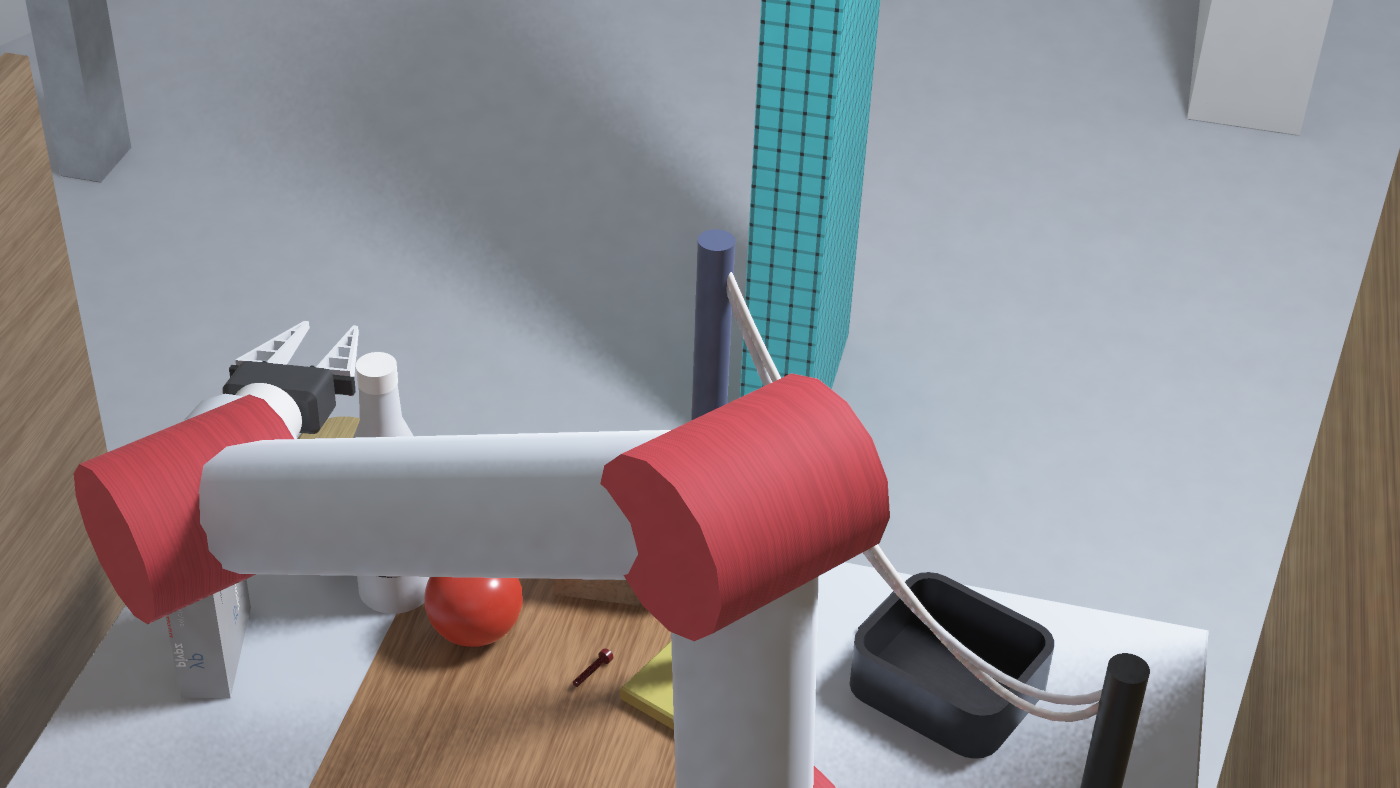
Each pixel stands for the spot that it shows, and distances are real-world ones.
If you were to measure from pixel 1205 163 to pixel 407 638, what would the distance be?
2.508 metres

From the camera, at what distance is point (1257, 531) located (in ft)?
9.794

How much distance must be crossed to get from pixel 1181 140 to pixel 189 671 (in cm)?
269.6

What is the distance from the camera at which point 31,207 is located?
5.403ft

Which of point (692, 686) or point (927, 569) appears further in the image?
point (927, 569)

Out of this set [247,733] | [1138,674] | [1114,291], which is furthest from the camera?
[1114,291]

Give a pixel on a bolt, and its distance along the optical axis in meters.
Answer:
(602,659), 1.602 meters

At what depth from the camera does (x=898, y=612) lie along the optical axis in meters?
1.620

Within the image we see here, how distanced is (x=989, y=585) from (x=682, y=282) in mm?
832

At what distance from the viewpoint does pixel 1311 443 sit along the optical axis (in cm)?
314.5

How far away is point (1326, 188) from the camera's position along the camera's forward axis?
3707 millimetres

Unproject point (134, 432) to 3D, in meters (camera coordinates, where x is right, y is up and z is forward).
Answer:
(-0.851, -0.058, 3.082)

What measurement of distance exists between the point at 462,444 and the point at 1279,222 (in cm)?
275.3

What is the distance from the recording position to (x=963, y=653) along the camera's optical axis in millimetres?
1391

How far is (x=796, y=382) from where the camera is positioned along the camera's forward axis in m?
1.082

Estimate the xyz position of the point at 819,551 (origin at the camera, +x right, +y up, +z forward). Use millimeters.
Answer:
(61, -81, 1049)

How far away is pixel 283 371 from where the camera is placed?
1.366 meters

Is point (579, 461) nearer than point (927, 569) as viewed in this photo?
Yes
